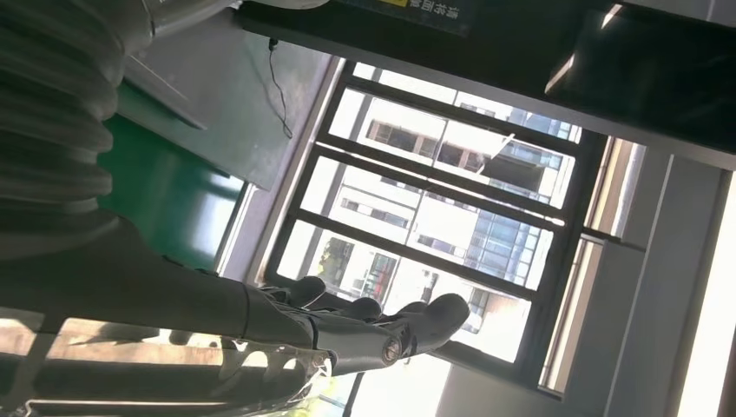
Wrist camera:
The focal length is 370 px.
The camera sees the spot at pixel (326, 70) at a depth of 2.984 meters.
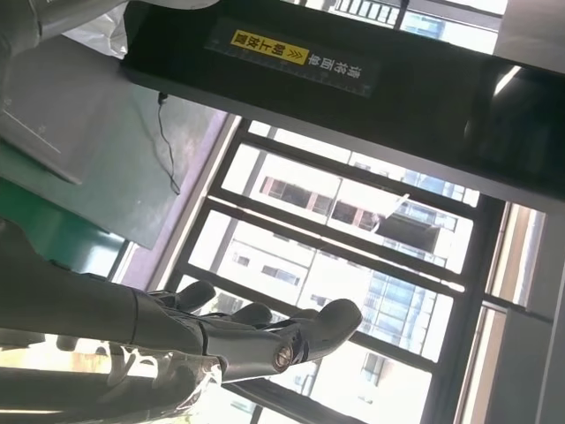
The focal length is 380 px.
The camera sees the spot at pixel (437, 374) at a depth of 2.351 meters.
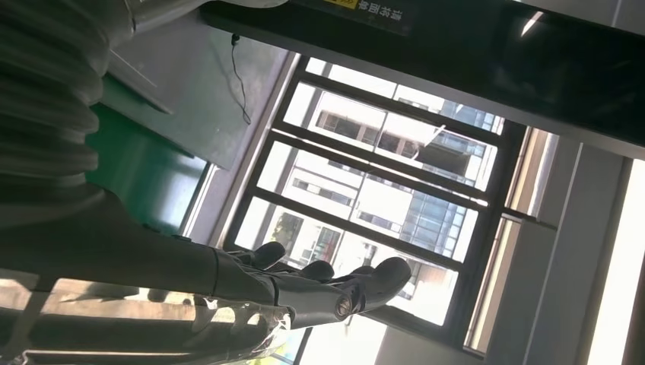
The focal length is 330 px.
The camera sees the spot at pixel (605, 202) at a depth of 2.178 meters.
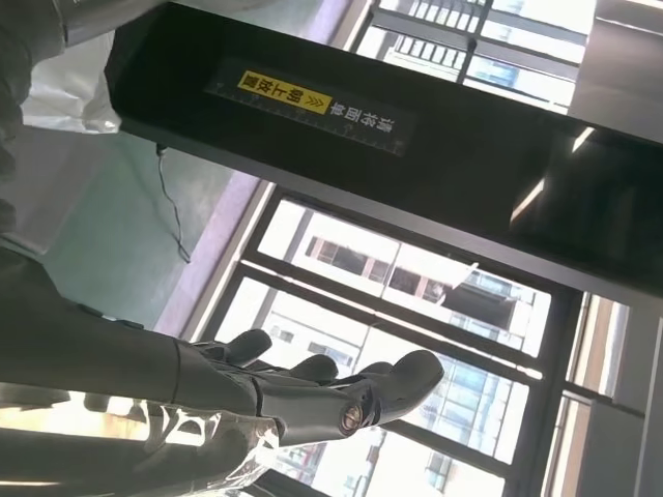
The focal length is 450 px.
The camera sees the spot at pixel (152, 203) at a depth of 0.604 meters.
